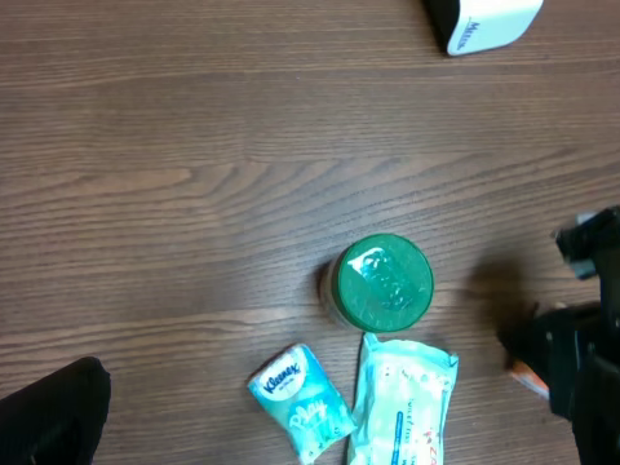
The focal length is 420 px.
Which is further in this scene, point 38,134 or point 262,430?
point 38,134

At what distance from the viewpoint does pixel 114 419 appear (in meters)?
0.316

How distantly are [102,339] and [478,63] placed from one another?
0.421 metres

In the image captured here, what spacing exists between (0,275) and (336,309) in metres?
0.258

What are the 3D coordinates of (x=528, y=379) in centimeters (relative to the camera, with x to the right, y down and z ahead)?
(18.1, 12.1, 33.7)

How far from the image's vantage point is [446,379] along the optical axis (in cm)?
31.8

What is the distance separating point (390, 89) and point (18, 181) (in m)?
0.328

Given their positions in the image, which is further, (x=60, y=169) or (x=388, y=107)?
(x=388, y=107)

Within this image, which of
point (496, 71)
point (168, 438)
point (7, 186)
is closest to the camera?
point (168, 438)

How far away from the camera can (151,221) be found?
0.348 m

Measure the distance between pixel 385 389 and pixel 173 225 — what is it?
213 millimetres

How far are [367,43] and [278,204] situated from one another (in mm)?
184

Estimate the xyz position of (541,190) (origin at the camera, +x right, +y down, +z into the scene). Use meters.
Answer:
(0.222, -0.040, 0.391)

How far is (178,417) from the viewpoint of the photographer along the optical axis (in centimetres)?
32.1

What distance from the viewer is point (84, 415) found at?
0.085m

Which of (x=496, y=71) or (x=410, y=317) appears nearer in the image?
(x=410, y=317)

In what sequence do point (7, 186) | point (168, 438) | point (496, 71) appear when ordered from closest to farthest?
point (168, 438), point (7, 186), point (496, 71)

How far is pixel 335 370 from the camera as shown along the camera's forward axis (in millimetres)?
339

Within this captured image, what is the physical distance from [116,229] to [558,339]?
1.100 feet

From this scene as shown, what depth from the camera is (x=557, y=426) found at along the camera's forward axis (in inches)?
13.71

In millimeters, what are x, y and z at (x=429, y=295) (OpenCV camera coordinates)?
(79, 41, 273)

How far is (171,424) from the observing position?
1.049ft

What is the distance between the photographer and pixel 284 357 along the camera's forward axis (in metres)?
0.313
